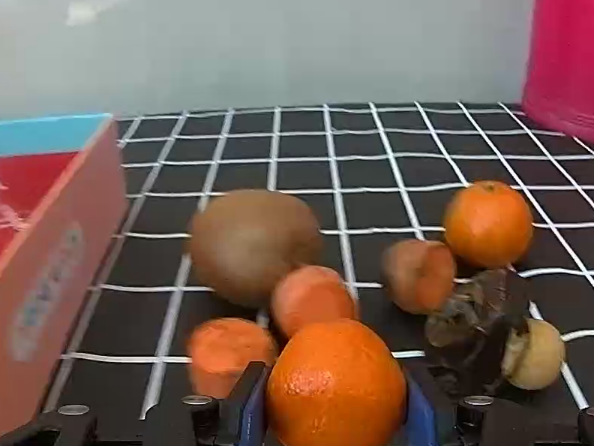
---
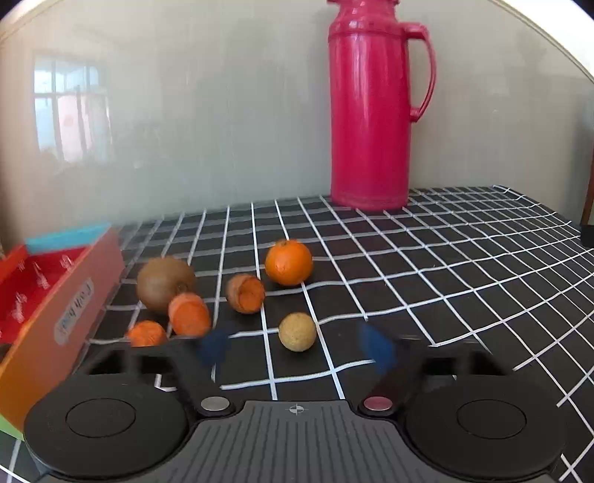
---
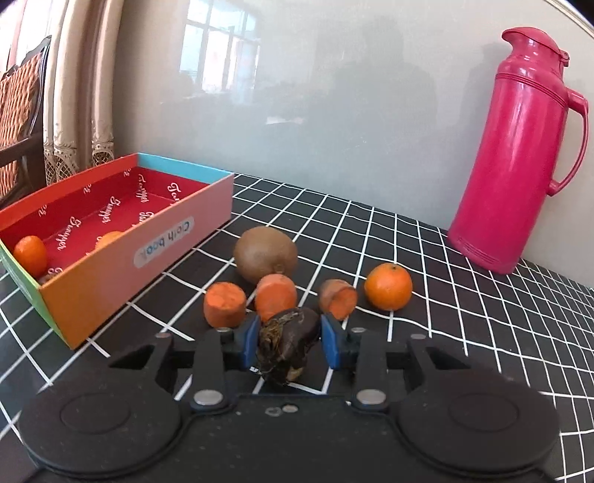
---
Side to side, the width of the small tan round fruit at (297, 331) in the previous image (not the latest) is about 0.026 m.
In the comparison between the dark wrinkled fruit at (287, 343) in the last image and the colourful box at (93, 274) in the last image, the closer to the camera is the dark wrinkled fruit.
